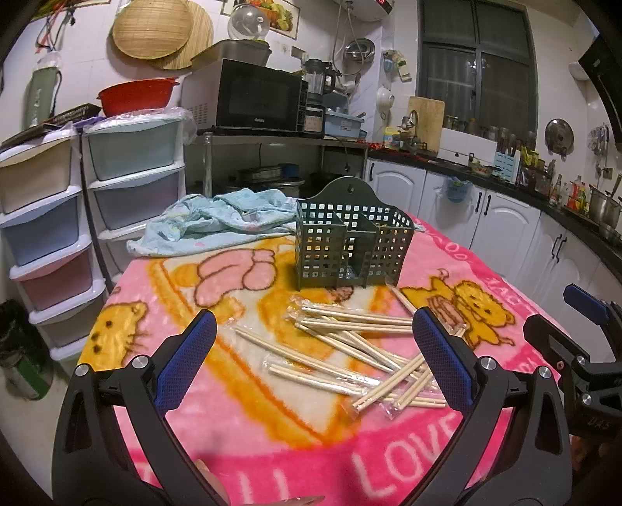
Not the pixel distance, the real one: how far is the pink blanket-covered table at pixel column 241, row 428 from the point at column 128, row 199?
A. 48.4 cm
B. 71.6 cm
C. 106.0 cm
B.
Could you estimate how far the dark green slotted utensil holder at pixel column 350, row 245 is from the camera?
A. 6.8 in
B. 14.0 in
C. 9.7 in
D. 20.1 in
B.
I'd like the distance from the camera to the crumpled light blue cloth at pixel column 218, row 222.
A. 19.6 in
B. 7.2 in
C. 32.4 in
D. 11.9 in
A.
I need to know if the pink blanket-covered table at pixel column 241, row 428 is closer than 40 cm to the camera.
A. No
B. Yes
B.
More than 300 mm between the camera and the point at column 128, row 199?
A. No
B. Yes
B.
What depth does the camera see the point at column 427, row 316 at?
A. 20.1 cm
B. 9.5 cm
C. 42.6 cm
B.
